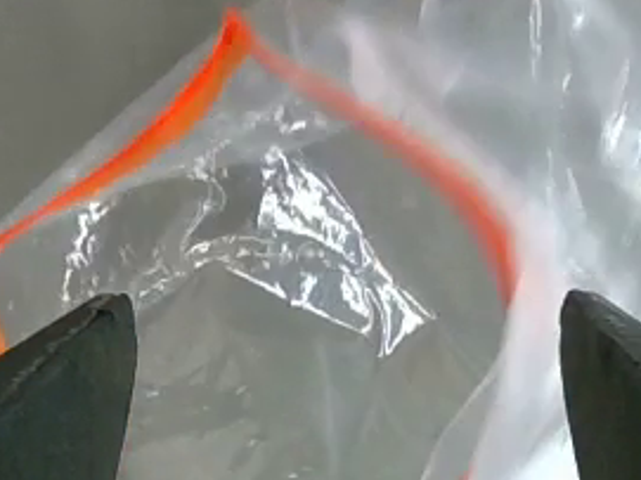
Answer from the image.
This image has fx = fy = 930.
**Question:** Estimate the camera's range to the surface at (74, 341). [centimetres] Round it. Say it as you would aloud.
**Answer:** twelve centimetres

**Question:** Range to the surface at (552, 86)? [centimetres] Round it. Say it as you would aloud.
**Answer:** thirty-two centimetres

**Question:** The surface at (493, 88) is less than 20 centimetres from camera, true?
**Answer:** no

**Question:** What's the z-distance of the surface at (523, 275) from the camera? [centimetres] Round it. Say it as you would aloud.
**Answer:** thirty-two centimetres

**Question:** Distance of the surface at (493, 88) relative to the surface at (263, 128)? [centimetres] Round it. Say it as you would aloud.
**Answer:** eight centimetres

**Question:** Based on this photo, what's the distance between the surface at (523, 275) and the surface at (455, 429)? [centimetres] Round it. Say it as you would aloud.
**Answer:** six centimetres

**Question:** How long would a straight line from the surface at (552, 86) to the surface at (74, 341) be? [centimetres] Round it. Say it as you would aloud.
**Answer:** twenty-three centimetres

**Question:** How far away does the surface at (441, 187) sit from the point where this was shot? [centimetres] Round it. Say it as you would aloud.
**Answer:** thirty-one centimetres

